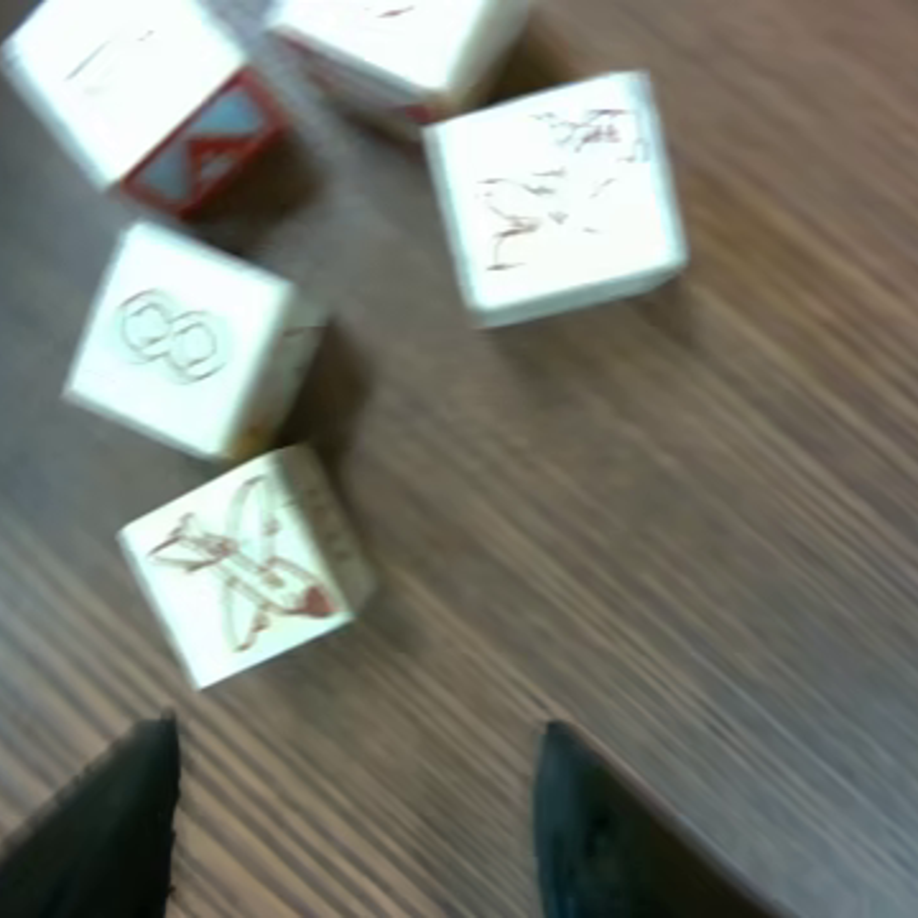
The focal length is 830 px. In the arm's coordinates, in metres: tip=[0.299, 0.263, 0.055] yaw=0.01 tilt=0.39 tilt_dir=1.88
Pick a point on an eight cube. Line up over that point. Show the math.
Eight cube: at (202, 327)
Going straight down, the gripper lands at: (399, 616)
Gap right in the picture ≈ -0.029 m
Gap up in the picture ≈ 0.053 m
Picture right, in the arm's axes = (cos(yaw), sin(yaw)) = (cos(0.01), sin(0.01)) = (1.000, 0.010)
Picture up, in the arm's axes = (-sin(yaw), cos(yaw)) = (-0.010, 1.000)
Move = gap right · picture right + gap up · picture up = -0.029 · (1.000, 0.010) + 0.053 · (-0.010, 1.000) = (-0.030, 0.053) m
Goal = tip + move = (0.299, 0.263) + (-0.030, 0.053) = (0.269, 0.316) m
Length of the move = √((-0.030)² + 0.053²) = 0.061 m
Lined up before the move (within 0.02 m)? 0.061 ≥ 0.02, so no
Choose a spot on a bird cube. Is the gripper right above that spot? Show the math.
Bird cube: at (549, 161)
Going straight down, the gripper lands at: (399, 616)
Gap right in the picture ≈ 0.024 m
Gap up in the picture ≈ 0.077 m
Picture right, in the arm's axes = (cos(yaw), sin(yaw)) = (cos(0.01), sin(0.01)) = (1.000, 0.010)
Picture up, in the arm's axes = (-sin(yaw), cos(yaw)) = (-0.010, 1.000)
Move = gap right · picture right + gap up · picture up = 0.024 · (1.000, 0.010) + 0.077 · (-0.010, 1.000) = (0.023, 0.077) m
Goal = tip + move = (0.299, 0.263) + (0.023, 0.077) = (0.322, 0.340) m
Length of the move = √(0.023² + 0.077²) = 0.080 m
Lined up (within 0.02 m)? 0.080 ≥ 0.02, so no
